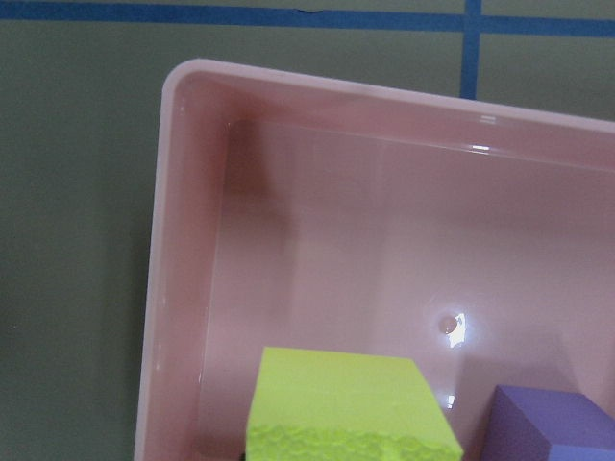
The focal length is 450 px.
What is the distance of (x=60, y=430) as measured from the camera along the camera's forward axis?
0.945ft

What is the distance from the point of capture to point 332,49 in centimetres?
25.5

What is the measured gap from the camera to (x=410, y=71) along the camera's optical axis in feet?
0.847

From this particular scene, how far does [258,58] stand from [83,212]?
0.454 ft

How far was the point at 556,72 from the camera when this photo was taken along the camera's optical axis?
0.260 meters

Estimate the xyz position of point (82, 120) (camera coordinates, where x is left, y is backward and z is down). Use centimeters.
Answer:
(13.0, -25.7, -6.5)

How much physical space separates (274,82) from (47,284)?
0.197 meters

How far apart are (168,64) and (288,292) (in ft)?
0.494

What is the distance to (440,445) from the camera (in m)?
0.121

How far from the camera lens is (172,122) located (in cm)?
17.0

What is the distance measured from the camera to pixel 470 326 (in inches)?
11.10

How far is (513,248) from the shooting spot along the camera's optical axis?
10.80 inches

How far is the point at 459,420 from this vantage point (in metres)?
0.293

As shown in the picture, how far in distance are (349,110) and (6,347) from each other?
0.835 ft

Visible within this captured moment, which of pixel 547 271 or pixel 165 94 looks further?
pixel 547 271

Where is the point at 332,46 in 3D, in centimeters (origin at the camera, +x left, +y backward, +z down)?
(-1.5, -25.5, -10.6)

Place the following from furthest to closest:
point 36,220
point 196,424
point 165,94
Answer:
1. point 196,424
2. point 36,220
3. point 165,94

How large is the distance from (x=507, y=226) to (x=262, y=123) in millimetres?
160

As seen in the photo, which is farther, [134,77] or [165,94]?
[134,77]

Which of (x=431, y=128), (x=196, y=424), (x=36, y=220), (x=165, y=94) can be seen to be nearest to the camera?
(x=165, y=94)

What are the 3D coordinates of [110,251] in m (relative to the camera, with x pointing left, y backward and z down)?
(0.120, -0.270, 0.011)

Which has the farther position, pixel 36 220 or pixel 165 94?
pixel 36 220

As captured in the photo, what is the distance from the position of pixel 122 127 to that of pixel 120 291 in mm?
99
